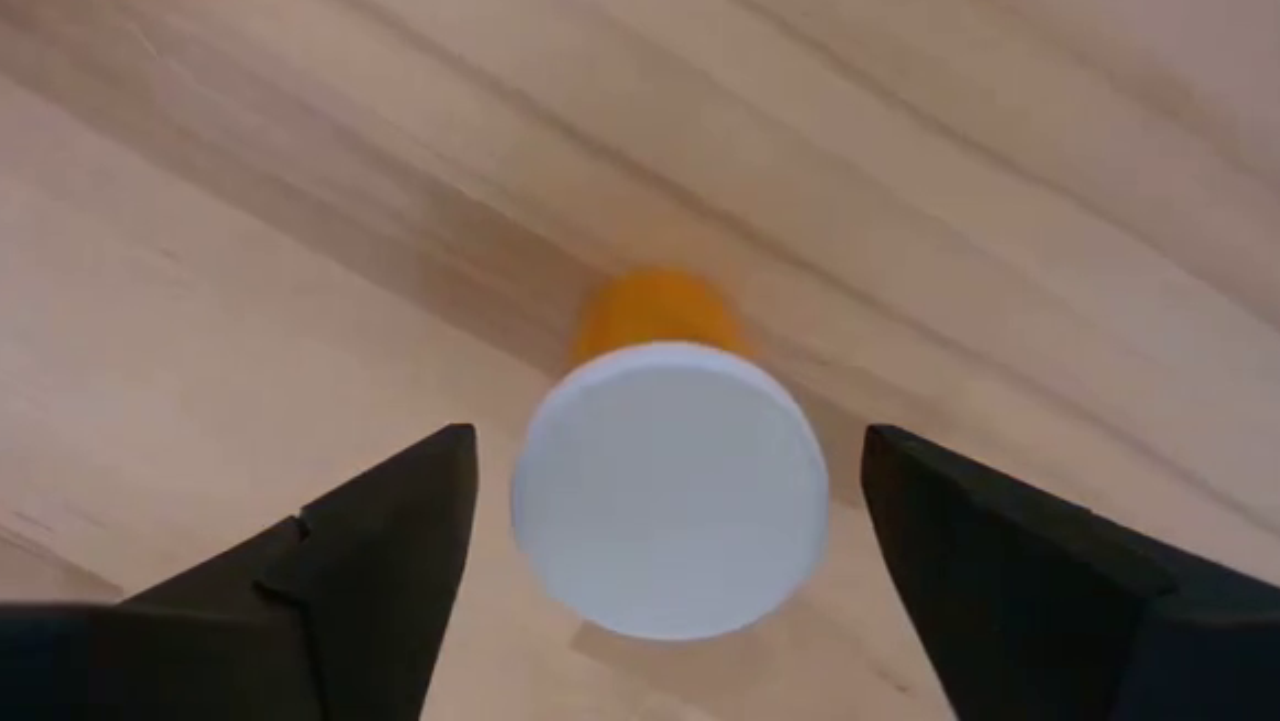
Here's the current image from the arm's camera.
[INFO] grip width for the white cap located at (673, 470): 44 mm
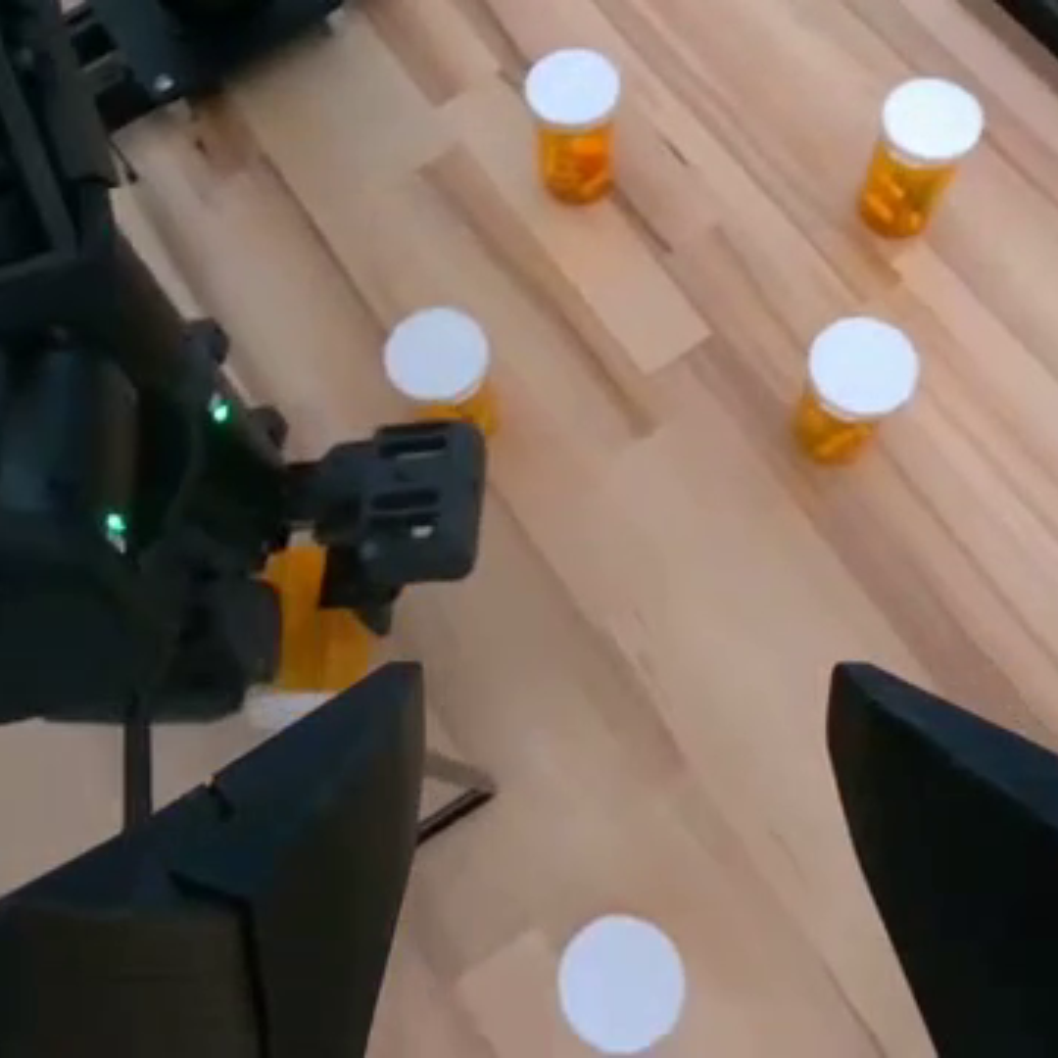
[INFO] grip width for the round white cap located at (433, 348): 45 mm
